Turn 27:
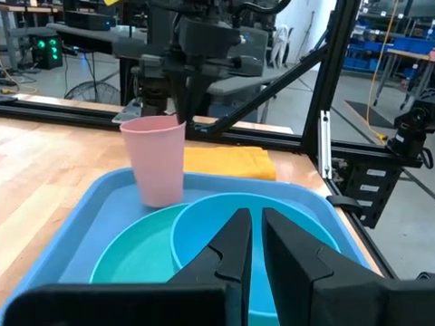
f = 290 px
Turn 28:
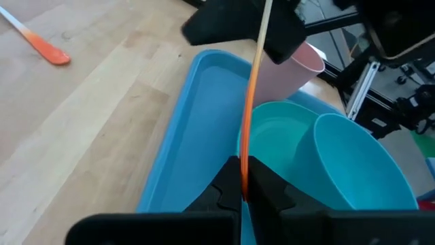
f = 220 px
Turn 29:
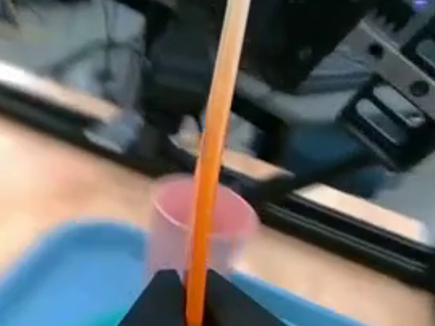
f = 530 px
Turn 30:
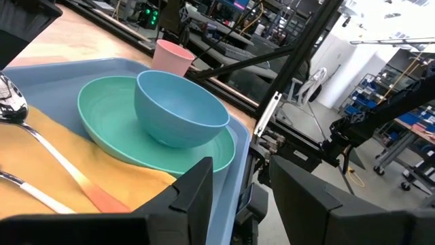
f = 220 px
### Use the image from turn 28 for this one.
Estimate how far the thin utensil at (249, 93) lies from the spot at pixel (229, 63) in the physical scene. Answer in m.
approx. 0.31 m

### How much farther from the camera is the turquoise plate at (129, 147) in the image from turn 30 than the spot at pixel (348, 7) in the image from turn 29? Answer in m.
0.11 m

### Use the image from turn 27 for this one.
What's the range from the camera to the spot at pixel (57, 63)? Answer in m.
approx. 4.40 m

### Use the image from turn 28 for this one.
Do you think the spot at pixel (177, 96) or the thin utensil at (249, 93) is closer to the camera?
the thin utensil at (249, 93)

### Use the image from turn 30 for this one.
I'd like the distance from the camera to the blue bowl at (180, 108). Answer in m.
approx. 0.39 m

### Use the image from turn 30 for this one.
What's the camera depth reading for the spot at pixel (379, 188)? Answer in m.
approx. 3.30 m

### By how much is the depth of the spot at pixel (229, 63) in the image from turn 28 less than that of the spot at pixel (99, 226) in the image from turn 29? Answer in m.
0.11 m

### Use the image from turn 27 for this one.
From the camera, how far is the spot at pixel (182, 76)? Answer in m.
approx. 0.35 m

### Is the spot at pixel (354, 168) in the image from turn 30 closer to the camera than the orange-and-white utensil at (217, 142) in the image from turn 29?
no

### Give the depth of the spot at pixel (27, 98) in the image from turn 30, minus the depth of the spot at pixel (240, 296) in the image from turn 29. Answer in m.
0.20 m

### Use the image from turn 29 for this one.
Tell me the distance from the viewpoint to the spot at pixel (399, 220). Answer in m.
approx. 0.75 m

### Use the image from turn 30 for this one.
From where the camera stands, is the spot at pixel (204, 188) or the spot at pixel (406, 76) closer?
the spot at pixel (204, 188)

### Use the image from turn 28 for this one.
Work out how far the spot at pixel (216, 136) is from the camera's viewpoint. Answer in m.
approx. 0.29 m

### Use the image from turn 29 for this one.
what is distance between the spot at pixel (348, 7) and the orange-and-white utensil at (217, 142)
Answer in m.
approx. 0.12 m

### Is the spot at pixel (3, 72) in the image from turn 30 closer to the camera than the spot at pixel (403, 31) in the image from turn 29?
no

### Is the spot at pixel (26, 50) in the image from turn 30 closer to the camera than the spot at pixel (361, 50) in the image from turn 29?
no

